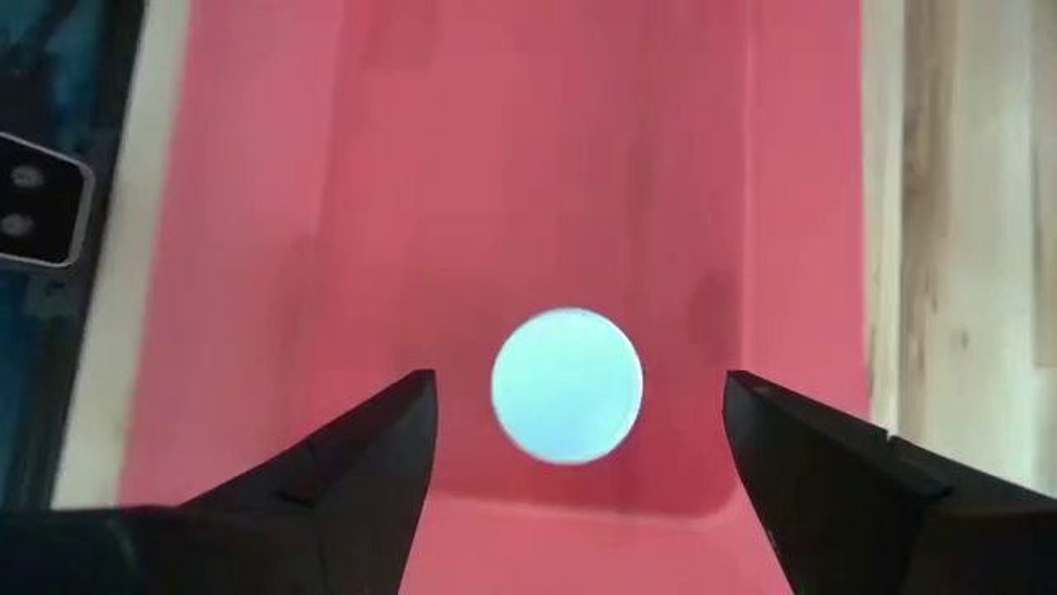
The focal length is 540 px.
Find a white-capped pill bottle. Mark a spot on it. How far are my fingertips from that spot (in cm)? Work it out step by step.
Where the fingertips would meet: pixel (590, 390), depth: about 10.9 cm
White-capped pill bottle: pixel (567, 384), depth: about 12.7 cm
Ahead = object depth - fingertip depth = 12.7 - 10.9 = 1.8 cm
Right of the fingertips: about -0.4 cm
Down from the fingertips: about 0.2 cm
Straight-line distance = sqrt(ahead^2 + right^2 + down^2) = sqrt(1.8^2 + (-0.4)^2 + 0.2^2) = 1.9 cm
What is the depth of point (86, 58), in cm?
22.6
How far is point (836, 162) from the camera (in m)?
0.199
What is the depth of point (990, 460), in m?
0.181
